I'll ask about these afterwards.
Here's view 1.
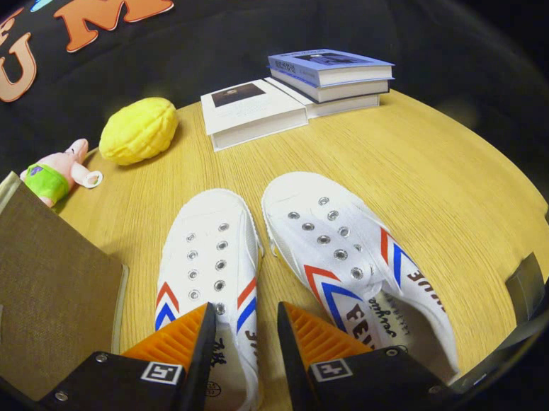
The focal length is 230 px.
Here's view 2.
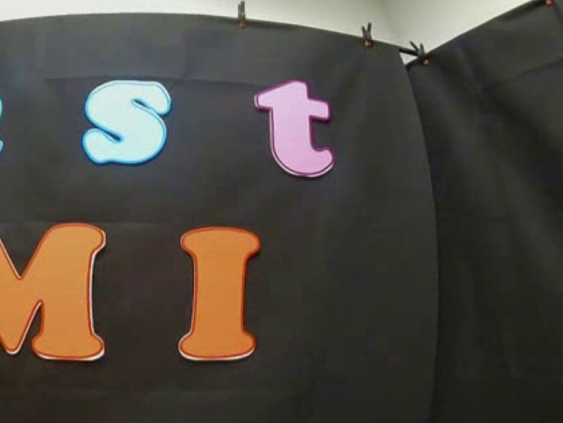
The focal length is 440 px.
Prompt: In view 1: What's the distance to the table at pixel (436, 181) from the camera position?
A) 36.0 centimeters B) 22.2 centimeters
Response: B

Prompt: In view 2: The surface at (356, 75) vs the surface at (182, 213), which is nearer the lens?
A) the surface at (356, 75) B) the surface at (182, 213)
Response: B

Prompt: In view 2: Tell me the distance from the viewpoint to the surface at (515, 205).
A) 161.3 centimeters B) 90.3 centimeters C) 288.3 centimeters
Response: B

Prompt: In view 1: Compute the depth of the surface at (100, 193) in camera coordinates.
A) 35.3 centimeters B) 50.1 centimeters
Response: A

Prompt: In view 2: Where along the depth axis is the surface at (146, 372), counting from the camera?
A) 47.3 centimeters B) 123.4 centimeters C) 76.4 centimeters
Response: C

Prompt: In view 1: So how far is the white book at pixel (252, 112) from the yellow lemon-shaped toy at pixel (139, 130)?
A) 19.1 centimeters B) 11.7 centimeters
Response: A

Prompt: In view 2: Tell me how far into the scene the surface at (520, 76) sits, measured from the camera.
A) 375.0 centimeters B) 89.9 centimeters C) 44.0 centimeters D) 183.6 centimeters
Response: B

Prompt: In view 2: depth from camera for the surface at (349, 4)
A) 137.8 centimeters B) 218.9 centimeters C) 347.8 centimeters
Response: A

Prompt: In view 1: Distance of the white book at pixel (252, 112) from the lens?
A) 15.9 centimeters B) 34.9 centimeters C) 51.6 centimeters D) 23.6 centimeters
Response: B

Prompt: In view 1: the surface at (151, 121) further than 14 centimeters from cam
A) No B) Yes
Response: B

